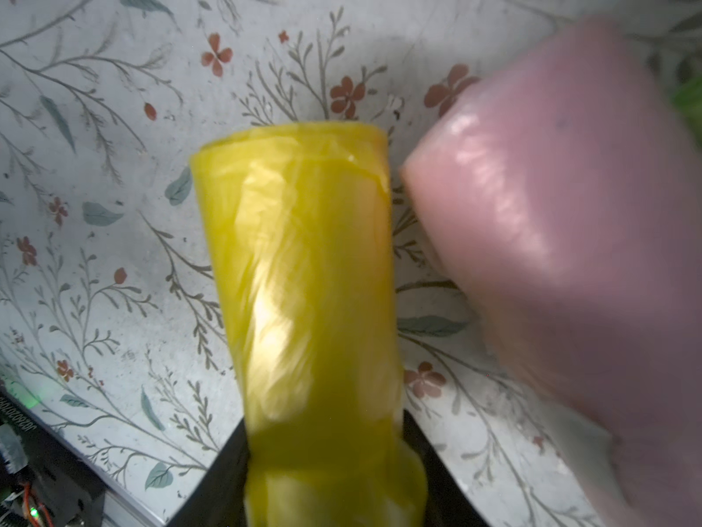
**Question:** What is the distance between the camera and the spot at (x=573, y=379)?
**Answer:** 6.4 centimetres

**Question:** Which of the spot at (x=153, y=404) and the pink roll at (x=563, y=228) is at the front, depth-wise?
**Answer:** the pink roll at (x=563, y=228)

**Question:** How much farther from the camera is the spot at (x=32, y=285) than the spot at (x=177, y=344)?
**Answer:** 2.7 centimetres

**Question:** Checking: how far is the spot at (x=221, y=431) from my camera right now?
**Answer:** 15.8 centimetres

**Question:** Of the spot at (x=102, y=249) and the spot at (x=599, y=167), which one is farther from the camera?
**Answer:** the spot at (x=102, y=249)

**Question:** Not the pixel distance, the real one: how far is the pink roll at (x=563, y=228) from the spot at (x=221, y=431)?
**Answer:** 17.5 centimetres

